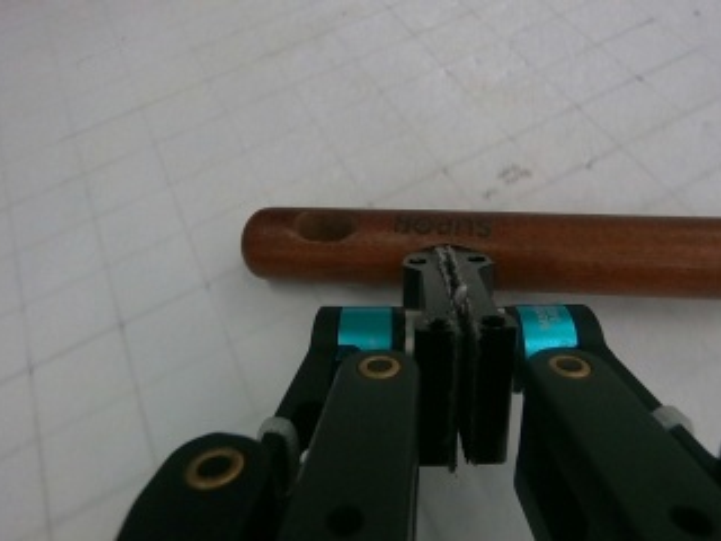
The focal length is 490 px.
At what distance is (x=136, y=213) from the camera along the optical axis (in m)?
0.148

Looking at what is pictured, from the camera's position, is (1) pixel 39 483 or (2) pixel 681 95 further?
(2) pixel 681 95

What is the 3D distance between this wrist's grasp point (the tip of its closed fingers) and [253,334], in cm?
4.5

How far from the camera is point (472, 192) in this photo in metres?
0.134

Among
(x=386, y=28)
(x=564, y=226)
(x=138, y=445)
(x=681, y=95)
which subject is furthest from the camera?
(x=386, y=28)

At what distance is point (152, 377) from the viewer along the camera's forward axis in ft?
0.397

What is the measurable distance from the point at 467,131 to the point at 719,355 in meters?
0.088

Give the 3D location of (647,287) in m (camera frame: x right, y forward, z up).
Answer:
(0.063, 0.104, -0.004)

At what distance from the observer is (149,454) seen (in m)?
0.112

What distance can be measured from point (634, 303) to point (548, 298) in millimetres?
27

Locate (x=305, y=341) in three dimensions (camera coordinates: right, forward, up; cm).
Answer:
(-1.3, 12.0, -1.7)

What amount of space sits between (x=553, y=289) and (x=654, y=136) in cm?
7.4

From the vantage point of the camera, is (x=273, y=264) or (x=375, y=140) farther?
(x=375, y=140)

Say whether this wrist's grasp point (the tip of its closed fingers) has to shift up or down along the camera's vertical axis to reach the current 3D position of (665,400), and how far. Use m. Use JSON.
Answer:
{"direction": "down", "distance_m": 0.021}

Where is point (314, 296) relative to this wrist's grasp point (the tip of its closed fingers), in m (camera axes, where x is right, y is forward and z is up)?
(-0.028, 0.014, 0.000)

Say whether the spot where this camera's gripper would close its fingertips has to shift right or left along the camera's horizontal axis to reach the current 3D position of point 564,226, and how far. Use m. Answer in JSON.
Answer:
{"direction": "right", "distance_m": 0.024}

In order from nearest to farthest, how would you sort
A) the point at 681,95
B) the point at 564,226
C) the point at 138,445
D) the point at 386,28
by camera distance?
the point at 564,226 < the point at 138,445 < the point at 681,95 < the point at 386,28

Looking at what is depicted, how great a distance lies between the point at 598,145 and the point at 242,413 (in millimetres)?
119

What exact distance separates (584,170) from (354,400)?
0.104 meters

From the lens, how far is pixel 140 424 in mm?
116

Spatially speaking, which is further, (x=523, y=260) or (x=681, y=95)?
(x=681, y=95)

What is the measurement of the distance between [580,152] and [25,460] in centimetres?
16.0

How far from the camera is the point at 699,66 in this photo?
14.6cm

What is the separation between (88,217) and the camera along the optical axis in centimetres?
15.0

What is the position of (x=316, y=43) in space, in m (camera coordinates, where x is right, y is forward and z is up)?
(-0.016, 0.176, 0.081)

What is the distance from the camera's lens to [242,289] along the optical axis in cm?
13.0

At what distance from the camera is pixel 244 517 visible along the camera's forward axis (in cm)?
5.0
